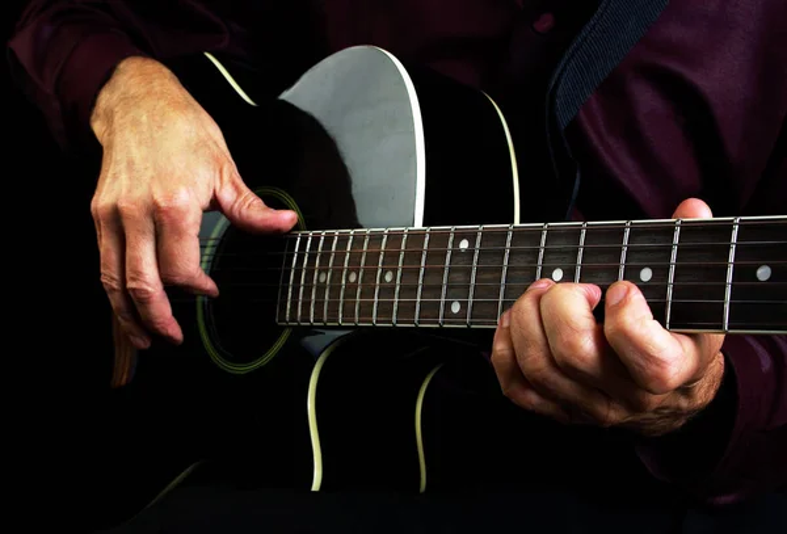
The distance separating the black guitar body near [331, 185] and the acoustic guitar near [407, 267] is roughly 8.7 centimeters.
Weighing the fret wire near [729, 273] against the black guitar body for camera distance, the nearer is the fret wire.
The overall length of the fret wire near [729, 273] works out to 4.7 centimeters.
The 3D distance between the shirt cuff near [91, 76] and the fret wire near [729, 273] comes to 44.9 centimeters.
